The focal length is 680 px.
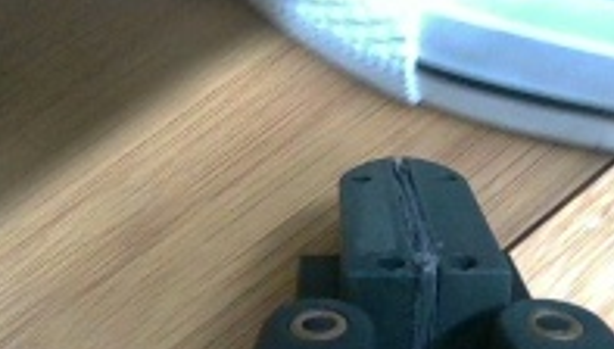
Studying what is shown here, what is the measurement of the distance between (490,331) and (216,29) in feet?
0.309

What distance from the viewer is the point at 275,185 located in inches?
4.95

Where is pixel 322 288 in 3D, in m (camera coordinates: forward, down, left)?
(0.087, 0.015, -0.002)

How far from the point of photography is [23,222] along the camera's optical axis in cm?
13.2

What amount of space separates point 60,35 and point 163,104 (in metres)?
0.033

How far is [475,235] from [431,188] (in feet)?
0.042

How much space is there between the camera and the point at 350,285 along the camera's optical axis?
7.7 cm

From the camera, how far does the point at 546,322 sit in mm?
73

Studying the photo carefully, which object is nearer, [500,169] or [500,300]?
[500,300]

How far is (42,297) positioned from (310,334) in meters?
0.072

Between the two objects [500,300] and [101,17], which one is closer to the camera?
[500,300]

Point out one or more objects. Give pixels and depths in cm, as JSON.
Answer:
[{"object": "white sole", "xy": [609, 42], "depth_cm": 10.5}]

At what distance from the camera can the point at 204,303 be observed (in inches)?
4.64

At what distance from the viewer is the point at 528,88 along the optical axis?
11.5 centimetres

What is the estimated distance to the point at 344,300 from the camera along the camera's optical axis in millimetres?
79

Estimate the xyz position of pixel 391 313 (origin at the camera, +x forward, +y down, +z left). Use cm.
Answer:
(7.7, 1.6, -1.0)

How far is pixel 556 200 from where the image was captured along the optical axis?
116 mm

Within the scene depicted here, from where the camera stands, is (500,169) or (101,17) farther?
(101,17)
